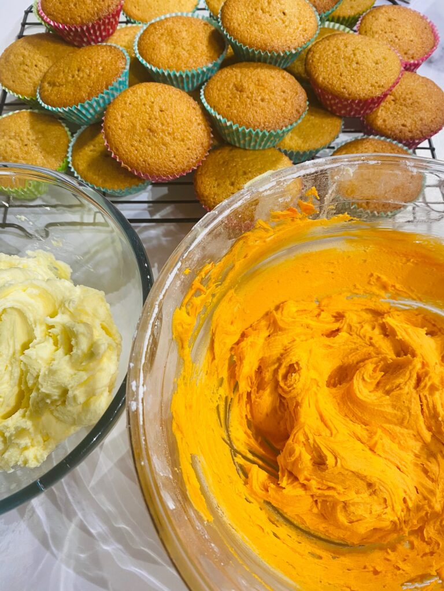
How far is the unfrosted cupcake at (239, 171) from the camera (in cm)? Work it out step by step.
Edges: (199, 200), (283, 153)
True size: about 6.2 cm
Apparent size = sqrt((283 - 199)^2 + (200 - 153)^2) = 96 px
Focal length: about 470 px
Distance = focal length * true size / apparent size = 470 * 6.2 / 96 = 30.4 cm
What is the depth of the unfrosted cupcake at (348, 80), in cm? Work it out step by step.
Edges: (305, 72), (403, 72)
True size: about 6.5 cm
Apparent size = 403 - 305 = 98 px
Distance = focal length * true size / apparent size = 470 * 6.5 / 98 = 31.2 cm
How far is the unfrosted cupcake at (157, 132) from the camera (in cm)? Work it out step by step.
Edges: (102, 132), (211, 132)
True size: about 7.0 cm
Apparent size = 211 - 102 = 109 px
Distance = focal length * true size / apparent size = 470 * 7.0 / 109 = 30.2 cm
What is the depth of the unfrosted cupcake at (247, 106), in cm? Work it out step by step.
Edges: (201, 102), (308, 102)
True size: about 7.0 cm
Apparent size = 308 - 201 = 107 px
Distance = focal length * true size / apparent size = 470 * 7.0 / 107 = 30.7 cm
